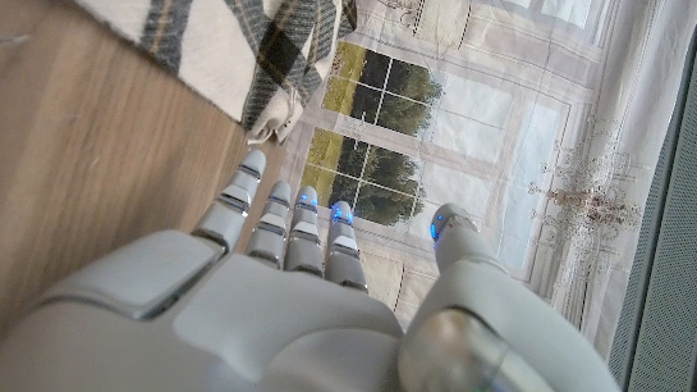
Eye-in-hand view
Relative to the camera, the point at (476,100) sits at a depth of 26 in.
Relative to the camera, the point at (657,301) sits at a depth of 50 in.
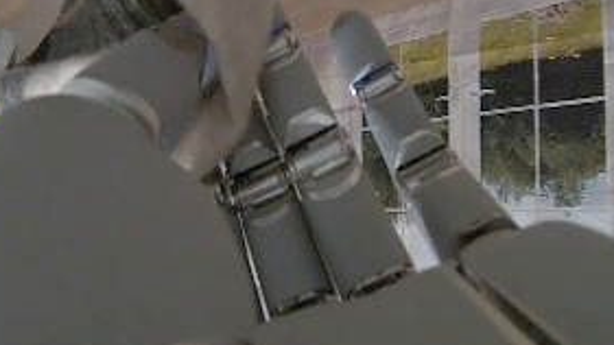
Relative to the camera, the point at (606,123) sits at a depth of 26 in.
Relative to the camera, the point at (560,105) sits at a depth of 27 in.
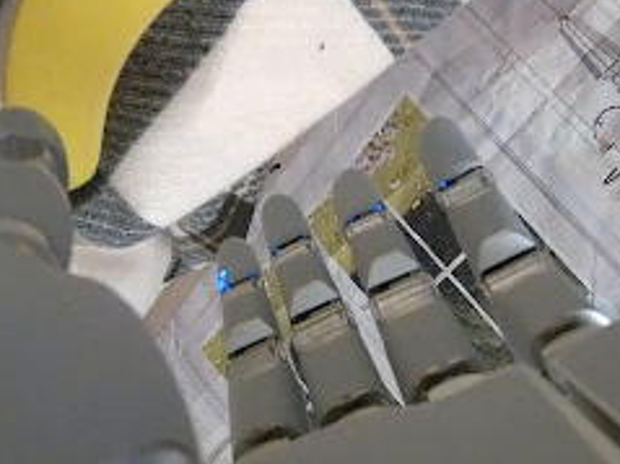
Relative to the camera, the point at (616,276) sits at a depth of 18 in.
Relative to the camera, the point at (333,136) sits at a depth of 21 in.
